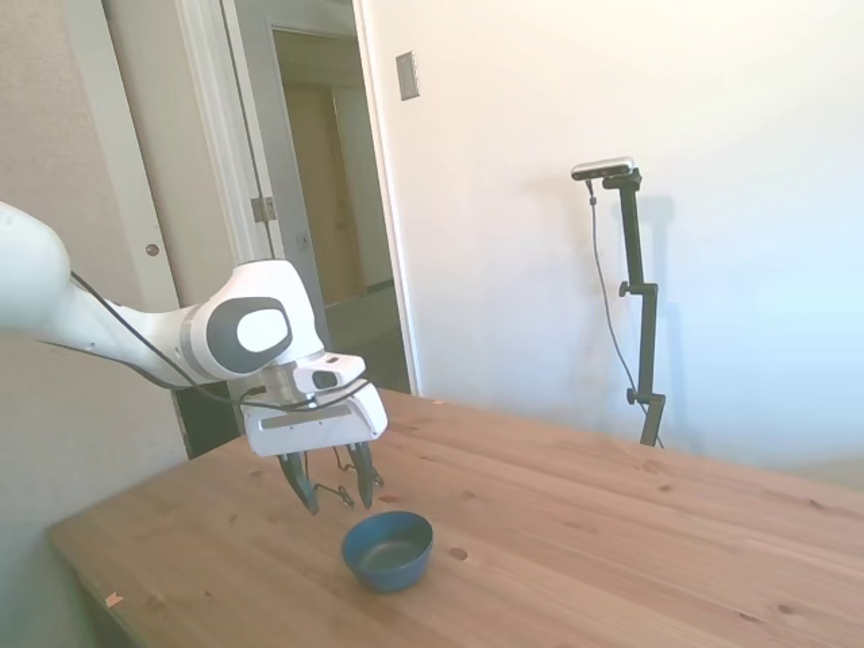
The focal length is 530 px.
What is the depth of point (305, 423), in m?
0.698
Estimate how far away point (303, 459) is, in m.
0.741
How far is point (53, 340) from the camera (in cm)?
52.8
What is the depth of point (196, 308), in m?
0.602
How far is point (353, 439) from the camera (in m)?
0.683
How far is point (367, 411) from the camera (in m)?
0.663
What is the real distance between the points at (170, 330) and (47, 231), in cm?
18.1
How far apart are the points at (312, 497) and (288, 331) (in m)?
0.257
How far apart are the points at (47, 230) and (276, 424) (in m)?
0.360
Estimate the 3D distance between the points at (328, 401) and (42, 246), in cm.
34.7
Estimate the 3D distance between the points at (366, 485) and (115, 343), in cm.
34.7
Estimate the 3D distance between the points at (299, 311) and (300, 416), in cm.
14.2
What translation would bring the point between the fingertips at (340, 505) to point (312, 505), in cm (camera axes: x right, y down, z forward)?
-4.0, 0.2, 0.5
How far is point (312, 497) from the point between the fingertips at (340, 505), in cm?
4.3
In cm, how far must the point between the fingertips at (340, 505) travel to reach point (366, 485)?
5.7
